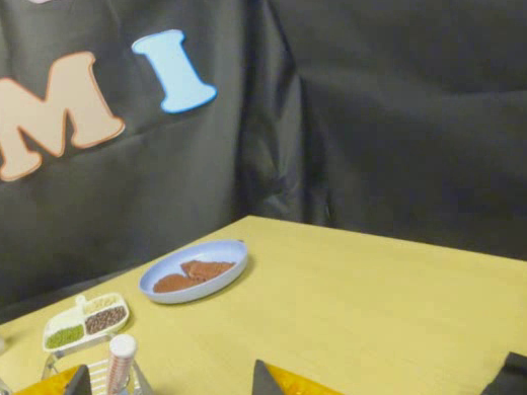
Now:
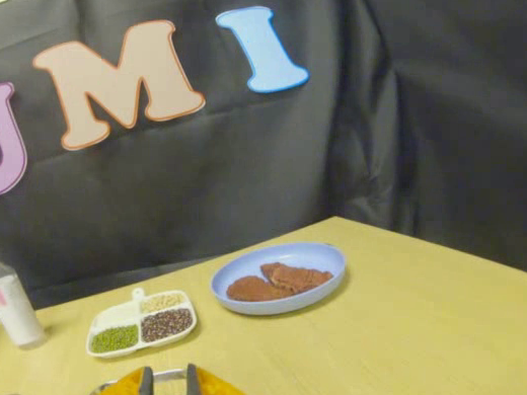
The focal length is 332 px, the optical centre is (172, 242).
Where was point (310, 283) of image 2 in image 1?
[219, 272]
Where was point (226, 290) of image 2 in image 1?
[153, 287]
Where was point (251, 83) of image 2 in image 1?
[165, 105]
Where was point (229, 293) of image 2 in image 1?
[155, 289]
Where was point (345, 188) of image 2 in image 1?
[256, 190]
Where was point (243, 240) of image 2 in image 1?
[170, 246]
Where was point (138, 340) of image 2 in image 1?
[84, 335]
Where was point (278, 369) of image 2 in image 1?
[195, 341]
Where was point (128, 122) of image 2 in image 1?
[57, 151]
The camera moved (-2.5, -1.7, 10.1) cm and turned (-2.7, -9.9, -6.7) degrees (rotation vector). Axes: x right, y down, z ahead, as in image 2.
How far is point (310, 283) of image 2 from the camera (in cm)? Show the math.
Match in image 1: (219, 272)
Lens distortion: too large to triangulate
Depth by eye ≈ 43.5 cm
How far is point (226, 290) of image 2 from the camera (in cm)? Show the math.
Match in image 1: (153, 287)
Lens distortion: too large to triangulate
Depth by eye ≈ 50.5 cm
